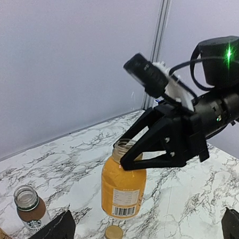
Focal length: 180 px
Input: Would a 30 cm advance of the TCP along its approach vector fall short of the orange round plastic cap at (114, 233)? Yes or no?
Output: no
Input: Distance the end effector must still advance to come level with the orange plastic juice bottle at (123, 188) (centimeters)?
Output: 11.1 cm
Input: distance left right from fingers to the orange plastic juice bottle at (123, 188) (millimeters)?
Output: left by 32 mm
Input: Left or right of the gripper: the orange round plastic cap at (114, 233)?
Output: left
